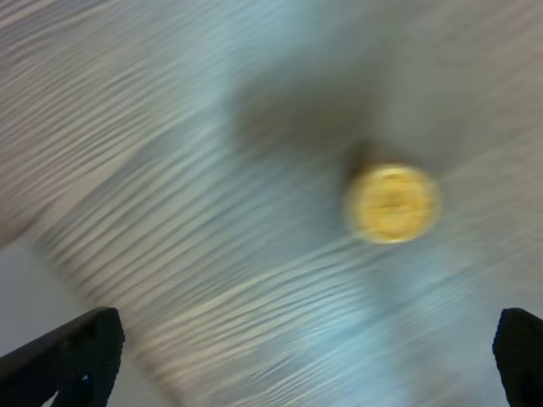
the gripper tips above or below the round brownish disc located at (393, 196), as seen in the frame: below
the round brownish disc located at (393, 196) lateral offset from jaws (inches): 2 right
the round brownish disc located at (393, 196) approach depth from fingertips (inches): 6
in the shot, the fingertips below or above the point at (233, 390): above
